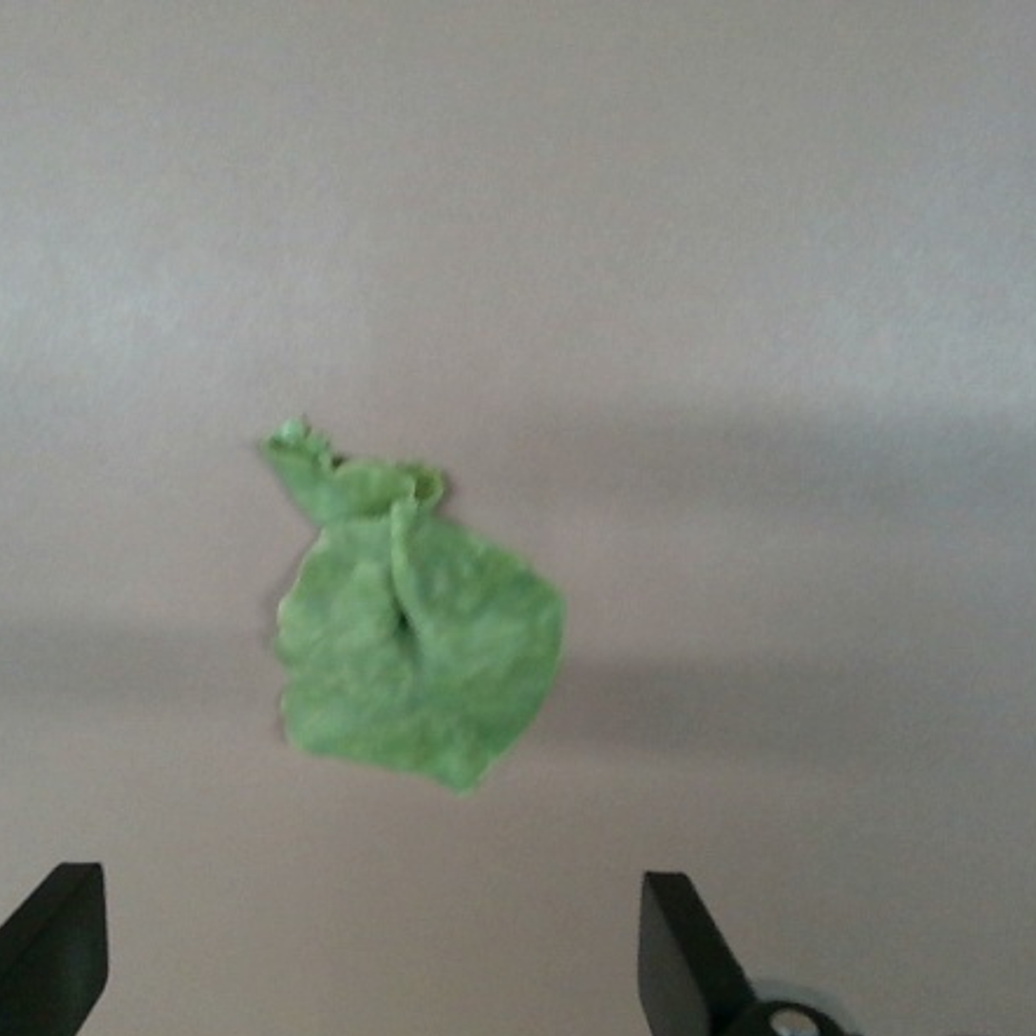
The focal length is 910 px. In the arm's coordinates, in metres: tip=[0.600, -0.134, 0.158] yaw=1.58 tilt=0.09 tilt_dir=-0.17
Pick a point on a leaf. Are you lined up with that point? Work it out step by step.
Leaf: pixel (416, 645)
Spot straight below the gripper: (409, 670)
Gap right in the picture ≈ 0.003 m
Gap up in the picture ≈ 0.009 m
Picture right, in the arm's axes = (cos(yaw), sin(yaw)) = (cos(1.58), sin(1.58)) = (-0.009, 1.000)
Picture up, in the arm's axes = (-sin(yaw), cos(yaw)) = (-1.000, -0.009)
Move = gap right · picture right + gap up · picture up = 0.003 · (-0.009, 1.000) + 0.009 · (-1.000, -0.009) = (-0.009, 0.003) m
Target = tip + move = (0.600, -0.134) + (-0.009, 0.003) = (0.591, -0.131) m
Distance to move = √((-0.009)² + 0.003²) = 0.009 m
Lined up (within 0.02 m)? 0.009 < 0.02, so yes
